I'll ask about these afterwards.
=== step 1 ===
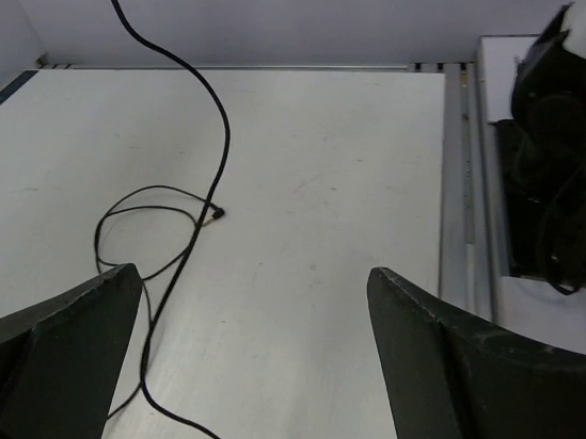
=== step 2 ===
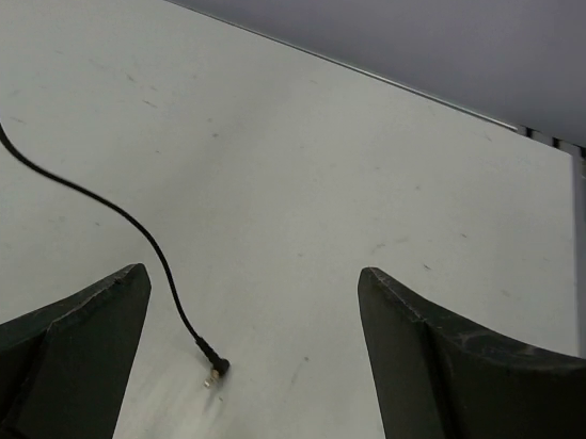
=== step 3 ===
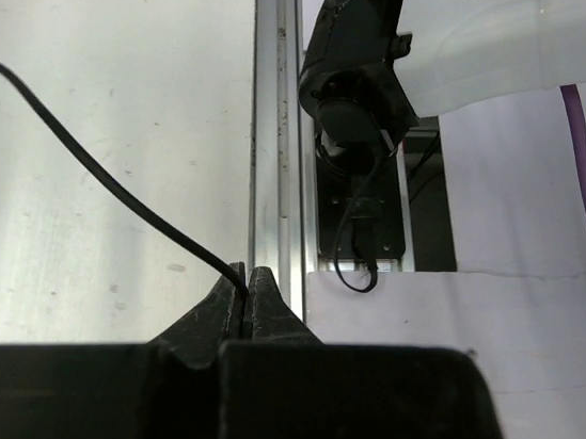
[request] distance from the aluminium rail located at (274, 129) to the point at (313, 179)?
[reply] Roughly 2.7 inches.
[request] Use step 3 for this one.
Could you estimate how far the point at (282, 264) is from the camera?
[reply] 13.8 inches or so.
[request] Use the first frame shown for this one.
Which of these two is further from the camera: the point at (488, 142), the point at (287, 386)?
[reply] The point at (488, 142) is the farther one.
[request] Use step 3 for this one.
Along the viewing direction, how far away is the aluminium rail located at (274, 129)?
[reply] Roughly 15.5 inches from the viewpoint.
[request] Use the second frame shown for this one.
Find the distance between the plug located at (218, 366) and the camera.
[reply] Looks like 8.7 inches.
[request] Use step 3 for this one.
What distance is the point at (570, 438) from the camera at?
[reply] 12.3 inches, roughly.
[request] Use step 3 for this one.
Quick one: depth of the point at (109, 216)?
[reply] 13.4 inches or so.
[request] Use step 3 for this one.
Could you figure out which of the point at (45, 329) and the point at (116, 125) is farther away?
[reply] I think the point at (116, 125).
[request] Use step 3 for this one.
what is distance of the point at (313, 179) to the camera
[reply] I'd say 14.2 inches.
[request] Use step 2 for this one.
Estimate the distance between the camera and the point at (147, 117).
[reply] It's 13.8 inches away.
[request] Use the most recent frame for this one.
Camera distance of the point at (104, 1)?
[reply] It's roughly 16.0 inches from the lens.
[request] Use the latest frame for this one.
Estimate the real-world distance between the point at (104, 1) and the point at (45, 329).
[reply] That's roughly 12.5 inches.
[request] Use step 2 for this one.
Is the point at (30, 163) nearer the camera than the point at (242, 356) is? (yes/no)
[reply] No
